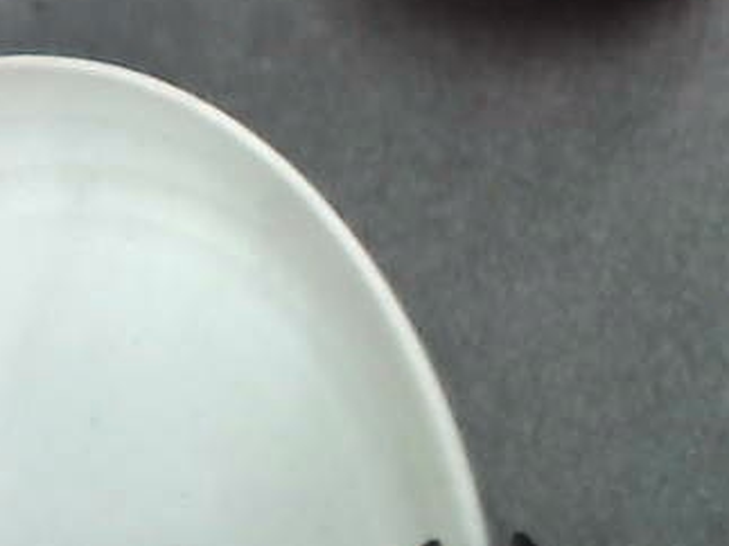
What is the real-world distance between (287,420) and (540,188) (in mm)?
67

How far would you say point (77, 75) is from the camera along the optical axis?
185 mm

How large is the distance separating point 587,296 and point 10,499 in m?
0.108

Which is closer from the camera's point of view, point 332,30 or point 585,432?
point 585,432

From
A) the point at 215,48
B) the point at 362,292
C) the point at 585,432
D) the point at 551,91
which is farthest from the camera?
the point at 215,48

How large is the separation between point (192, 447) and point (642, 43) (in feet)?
0.369

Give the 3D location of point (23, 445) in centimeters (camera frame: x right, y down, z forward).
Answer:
(-5.9, 3.0, 18.7)

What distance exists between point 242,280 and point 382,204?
0.039 meters

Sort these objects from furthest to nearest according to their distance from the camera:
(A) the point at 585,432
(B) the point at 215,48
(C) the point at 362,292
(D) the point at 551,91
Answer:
1. (B) the point at 215,48
2. (D) the point at 551,91
3. (A) the point at 585,432
4. (C) the point at 362,292

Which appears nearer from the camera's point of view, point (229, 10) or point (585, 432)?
point (585, 432)

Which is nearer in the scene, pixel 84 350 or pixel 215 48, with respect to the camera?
pixel 84 350

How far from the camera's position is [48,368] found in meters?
0.189

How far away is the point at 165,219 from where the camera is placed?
0.184 metres

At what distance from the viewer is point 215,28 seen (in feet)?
0.740

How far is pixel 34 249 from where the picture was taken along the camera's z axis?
7.68 inches

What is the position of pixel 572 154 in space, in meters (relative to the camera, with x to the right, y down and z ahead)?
(0.040, -0.023, 0.194)

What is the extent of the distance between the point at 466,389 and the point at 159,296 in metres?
0.057

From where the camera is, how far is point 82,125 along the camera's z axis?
0.619 feet

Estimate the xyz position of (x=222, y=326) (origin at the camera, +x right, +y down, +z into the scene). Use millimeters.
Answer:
(-24, 9, 177)

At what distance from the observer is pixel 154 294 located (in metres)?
0.184

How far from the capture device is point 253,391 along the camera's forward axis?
0.171 meters

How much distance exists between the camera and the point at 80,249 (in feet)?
0.628

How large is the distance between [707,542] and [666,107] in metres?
0.081
